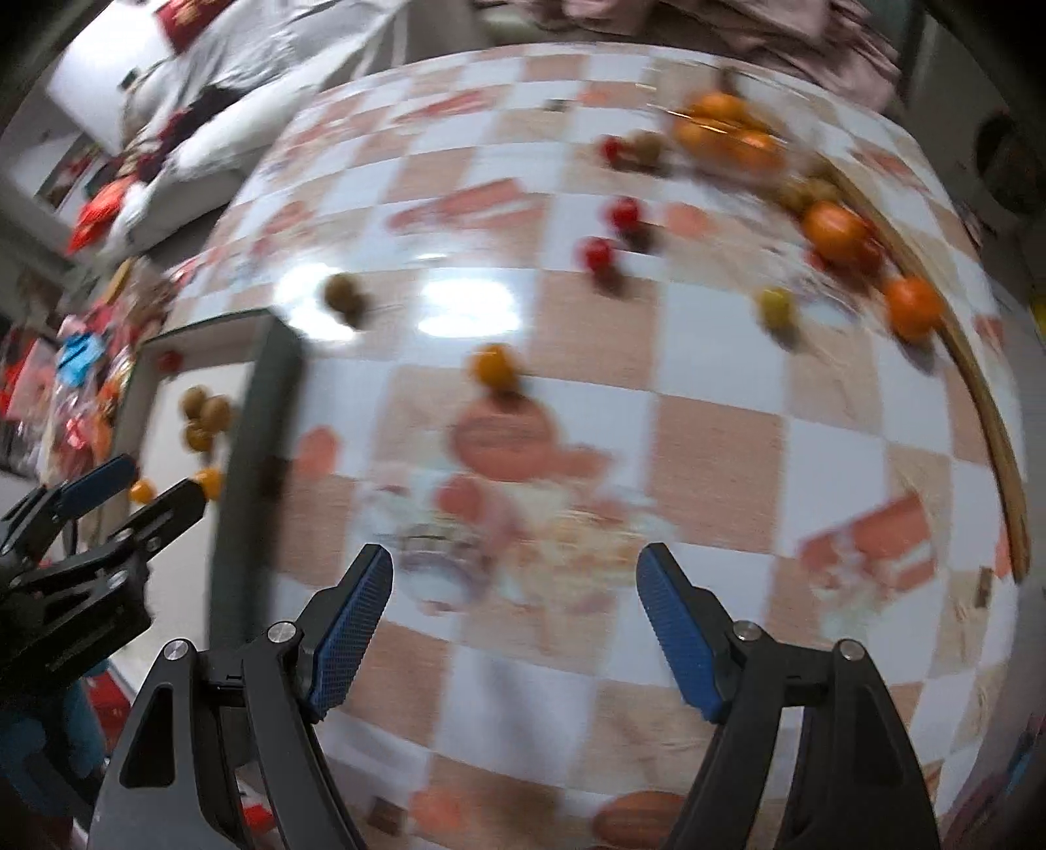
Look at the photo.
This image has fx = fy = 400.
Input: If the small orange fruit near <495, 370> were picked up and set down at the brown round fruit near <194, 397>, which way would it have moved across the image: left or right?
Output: left
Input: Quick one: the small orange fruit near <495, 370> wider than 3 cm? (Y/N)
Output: N
